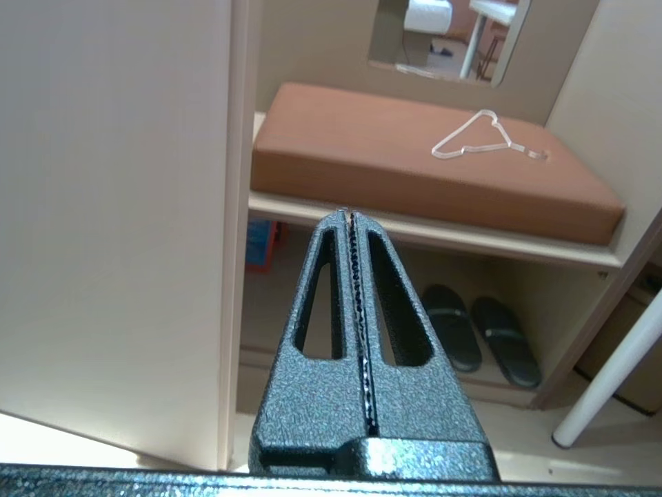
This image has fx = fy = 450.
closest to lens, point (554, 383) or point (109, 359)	Point (109, 359)
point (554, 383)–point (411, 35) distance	35.0 in
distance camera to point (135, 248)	21.6 in
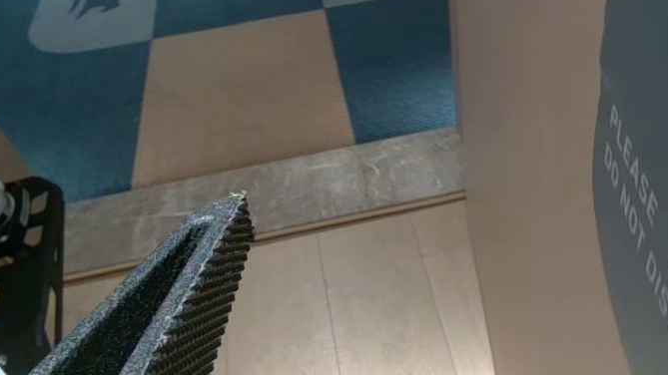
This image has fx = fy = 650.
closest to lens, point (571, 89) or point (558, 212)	Point (571, 89)
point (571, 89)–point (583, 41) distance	1.5 in
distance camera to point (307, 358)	46.2 in
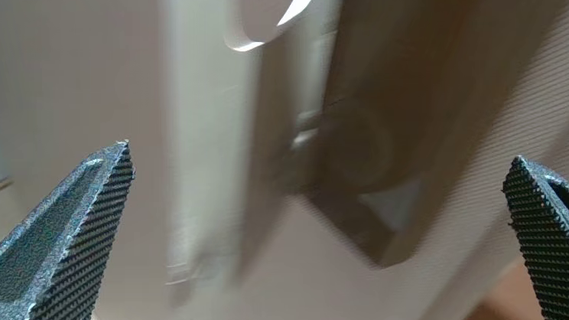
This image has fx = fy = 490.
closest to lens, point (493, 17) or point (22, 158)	Point (493, 17)
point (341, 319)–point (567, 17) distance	8.1 in
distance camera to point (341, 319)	11.3 in
